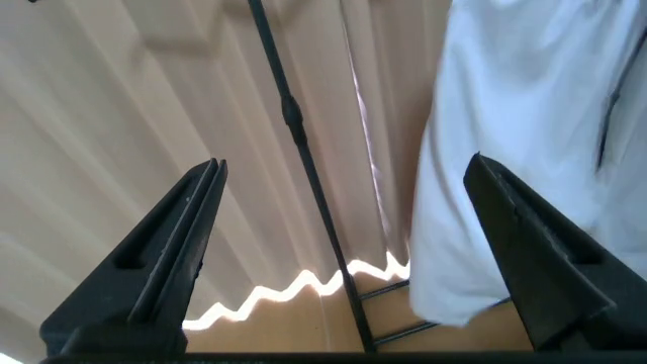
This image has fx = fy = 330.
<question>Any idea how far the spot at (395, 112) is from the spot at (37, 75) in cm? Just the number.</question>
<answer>77.7</answer>
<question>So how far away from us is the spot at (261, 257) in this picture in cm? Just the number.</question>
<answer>111.8</answer>
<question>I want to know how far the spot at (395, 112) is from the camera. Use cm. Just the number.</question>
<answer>85.4</answer>
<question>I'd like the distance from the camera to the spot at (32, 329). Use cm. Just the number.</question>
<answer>114.1</answer>
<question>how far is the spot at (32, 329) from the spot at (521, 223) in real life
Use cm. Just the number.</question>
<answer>156.9</answer>
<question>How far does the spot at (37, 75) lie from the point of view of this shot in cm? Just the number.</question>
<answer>64.4</answer>
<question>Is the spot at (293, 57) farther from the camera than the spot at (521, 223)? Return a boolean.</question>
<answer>true</answer>
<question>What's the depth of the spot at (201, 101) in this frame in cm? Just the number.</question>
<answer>75.0</answer>
